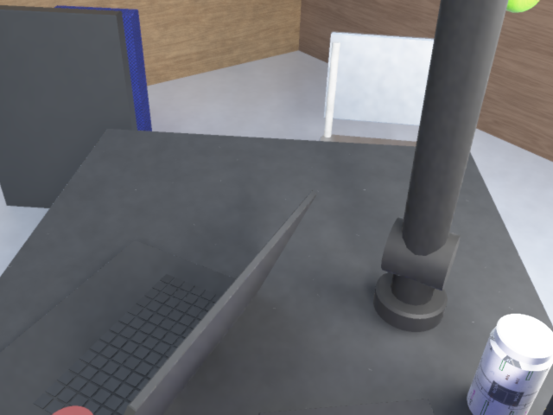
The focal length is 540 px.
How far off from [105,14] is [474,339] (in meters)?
1.673

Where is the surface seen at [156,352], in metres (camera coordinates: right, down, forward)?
(-0.159, 0.193, 0.712)

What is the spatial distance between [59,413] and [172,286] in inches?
19.85

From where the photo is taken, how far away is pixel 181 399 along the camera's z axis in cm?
66.8

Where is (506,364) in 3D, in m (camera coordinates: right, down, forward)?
(0.251, 0.171, 0.584)

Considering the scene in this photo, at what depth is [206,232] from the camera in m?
0.948

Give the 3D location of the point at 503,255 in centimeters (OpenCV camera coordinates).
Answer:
(38.9, 8.3, 91.9)

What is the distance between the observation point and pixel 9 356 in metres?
0.699

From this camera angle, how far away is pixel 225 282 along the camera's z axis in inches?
32.53

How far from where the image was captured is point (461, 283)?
858 millimetres

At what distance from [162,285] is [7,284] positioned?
0.242 metres

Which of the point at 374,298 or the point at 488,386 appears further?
the point at 374,298

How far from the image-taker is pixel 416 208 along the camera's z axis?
2.196ft

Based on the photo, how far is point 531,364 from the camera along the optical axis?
22.55 inches

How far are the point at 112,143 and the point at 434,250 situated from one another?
790mm

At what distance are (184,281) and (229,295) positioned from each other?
31.8 centimetres

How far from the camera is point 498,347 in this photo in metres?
0.595

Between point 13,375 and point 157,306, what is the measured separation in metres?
0.202

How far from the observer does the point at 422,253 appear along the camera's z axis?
2.321 feet

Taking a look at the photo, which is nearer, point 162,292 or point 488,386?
point 488,386
